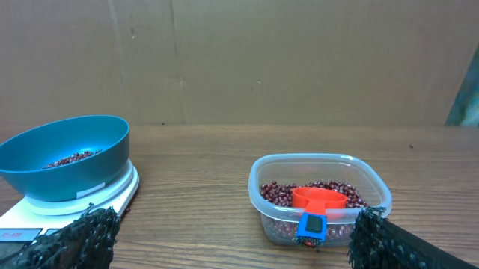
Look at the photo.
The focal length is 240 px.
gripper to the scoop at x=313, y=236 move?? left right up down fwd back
right 2.3 inches, down 3.2 inches, forward 2.7 inches
